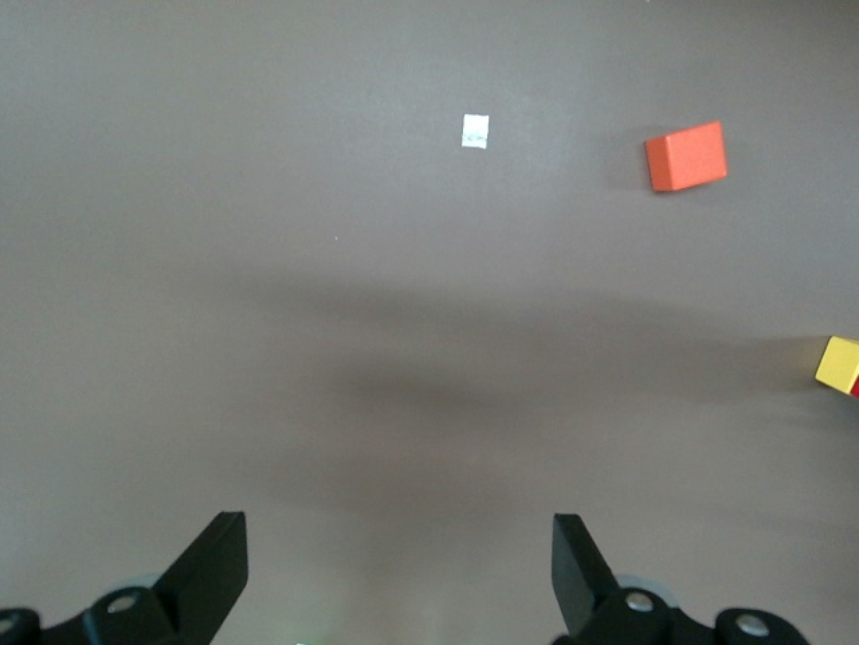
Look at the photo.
How far laterally do the gripper fingers have to travel to be aligned with the red block located at (687,157)? I need it in inches.
9.2 inches right
Figure out the distance from the fingertips to the small white scrap located at (475,124). I need it in inches.
Around 16.7 inches
How much further along its pointing direction must the tool tip go to reach the level of the red block located at (687,157)? I need it in inches.
Around 12.2 inches
